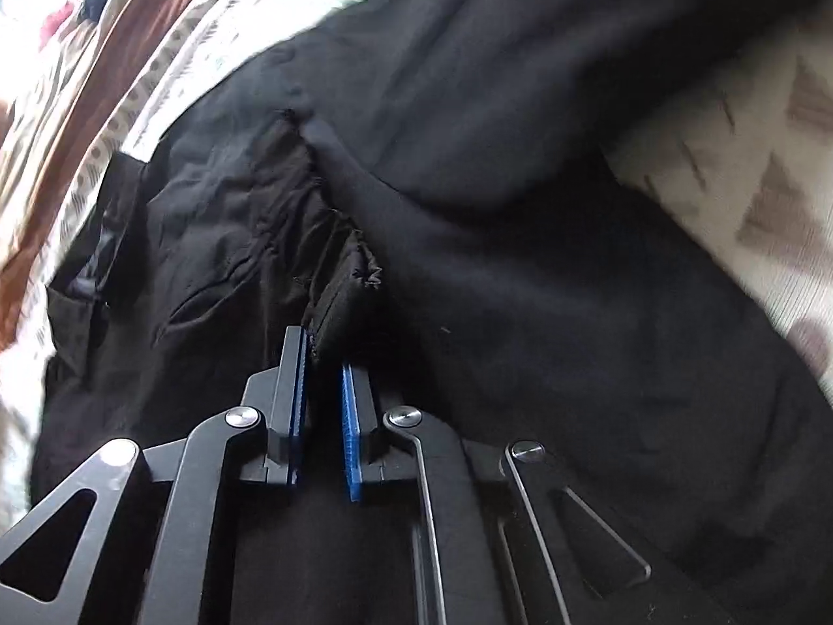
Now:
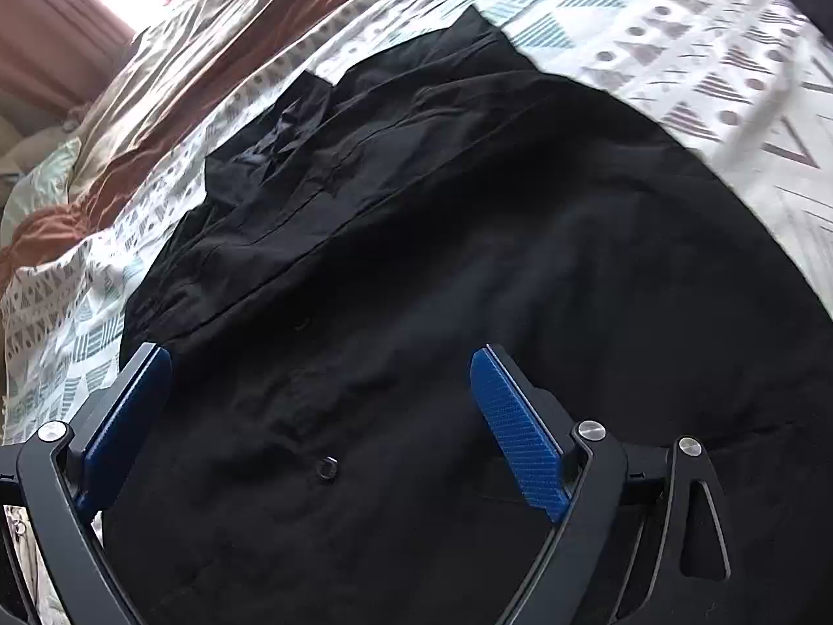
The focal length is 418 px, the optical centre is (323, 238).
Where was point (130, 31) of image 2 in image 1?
[1, 103]
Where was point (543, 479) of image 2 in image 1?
on the gripper
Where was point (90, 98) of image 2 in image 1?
out of view
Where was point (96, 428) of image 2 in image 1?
on the gripper
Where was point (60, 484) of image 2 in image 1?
on the gripper
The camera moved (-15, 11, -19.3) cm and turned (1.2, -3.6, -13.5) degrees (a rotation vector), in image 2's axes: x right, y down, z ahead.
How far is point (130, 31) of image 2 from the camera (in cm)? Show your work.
In image 1: (1, 103)
Lens distortion: too large to triangulate
Estimated depth ≈ 124.3 cm
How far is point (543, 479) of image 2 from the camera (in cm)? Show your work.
In image 1: it moves with the camera, so can't triangulate
Estimated depth ≈ 6.7 cm
